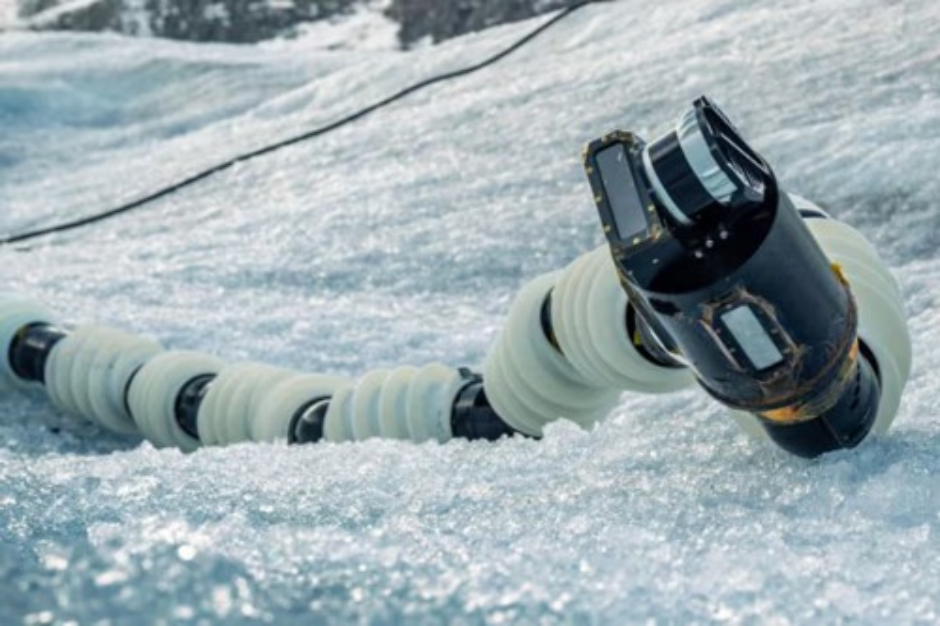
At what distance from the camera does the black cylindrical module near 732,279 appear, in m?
It's about 1.69 metres away.
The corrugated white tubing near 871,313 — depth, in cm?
I'd estimate 197 centimetres.
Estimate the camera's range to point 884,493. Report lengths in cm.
It's about 176 centimetres away.
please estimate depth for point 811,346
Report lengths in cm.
I'd say 176 centimetres.
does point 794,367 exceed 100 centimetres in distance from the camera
Yes.
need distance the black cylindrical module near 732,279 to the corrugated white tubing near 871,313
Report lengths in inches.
Roughly 13 inches in a straight line.
